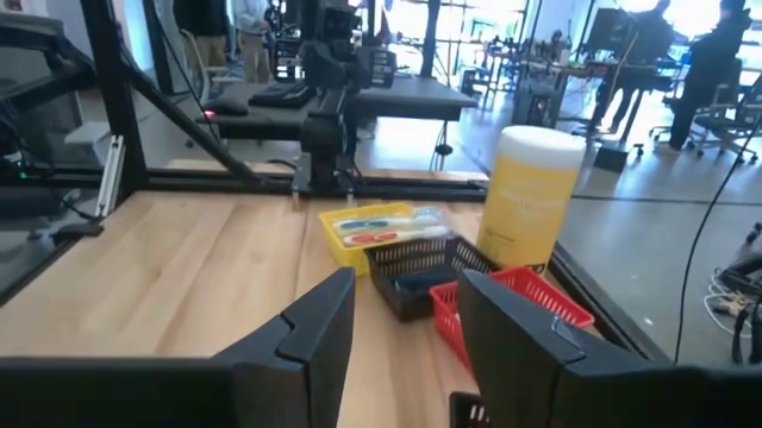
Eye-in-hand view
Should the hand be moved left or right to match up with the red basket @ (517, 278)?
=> Pretty sure it's right.
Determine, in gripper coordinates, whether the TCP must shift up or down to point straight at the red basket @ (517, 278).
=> Move the gripper down.
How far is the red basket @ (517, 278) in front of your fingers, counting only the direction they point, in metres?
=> I'd say 0.343 metres.
